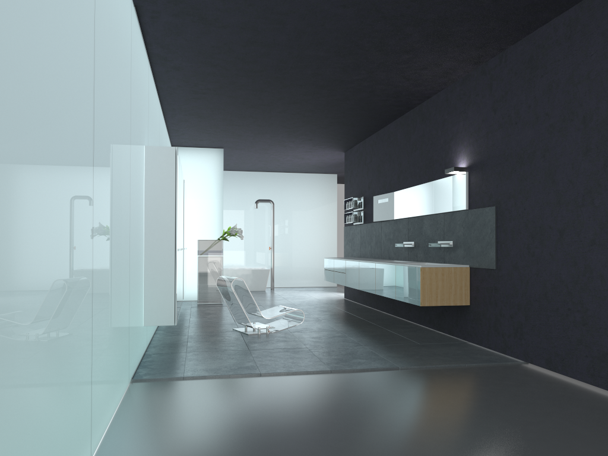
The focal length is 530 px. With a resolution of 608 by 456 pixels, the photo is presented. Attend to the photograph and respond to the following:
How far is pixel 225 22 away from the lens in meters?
5.75

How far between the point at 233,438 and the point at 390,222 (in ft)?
23.5

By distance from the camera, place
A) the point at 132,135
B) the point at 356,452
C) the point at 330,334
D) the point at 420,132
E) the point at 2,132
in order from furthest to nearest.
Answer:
the point at 420,132 > the point at 330,334 > the point at 132,135 > the point at 356,452 > the point at 2,132

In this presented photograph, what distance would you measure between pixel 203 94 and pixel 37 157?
6637 mm

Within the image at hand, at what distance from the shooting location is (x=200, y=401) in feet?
15.1

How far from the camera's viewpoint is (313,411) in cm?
434

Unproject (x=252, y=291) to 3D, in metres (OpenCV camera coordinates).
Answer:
(-1.54, 1.55, 15.80)

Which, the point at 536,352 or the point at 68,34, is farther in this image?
the point at 536,352

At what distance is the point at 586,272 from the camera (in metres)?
5.15

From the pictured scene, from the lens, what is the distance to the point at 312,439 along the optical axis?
3709 mm

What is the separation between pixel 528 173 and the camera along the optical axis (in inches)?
239

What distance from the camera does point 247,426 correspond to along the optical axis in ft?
13.0

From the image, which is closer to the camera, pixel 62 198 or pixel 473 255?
pixel 62 198

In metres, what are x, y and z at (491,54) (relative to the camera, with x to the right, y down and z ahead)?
(2.39, -2.35, 6.69)

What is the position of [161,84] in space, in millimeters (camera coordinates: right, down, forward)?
(-2162, -2345, 7971)

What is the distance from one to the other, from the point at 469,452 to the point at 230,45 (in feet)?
17.0

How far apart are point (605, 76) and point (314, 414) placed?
160 inches

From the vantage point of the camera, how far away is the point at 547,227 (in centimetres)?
573

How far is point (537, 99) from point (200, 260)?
27.1ft

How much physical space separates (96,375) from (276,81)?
18.1ft

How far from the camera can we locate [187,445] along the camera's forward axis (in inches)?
141

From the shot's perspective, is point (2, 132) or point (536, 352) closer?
point (2, 132)

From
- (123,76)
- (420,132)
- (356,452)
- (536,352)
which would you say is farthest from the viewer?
(420,132)
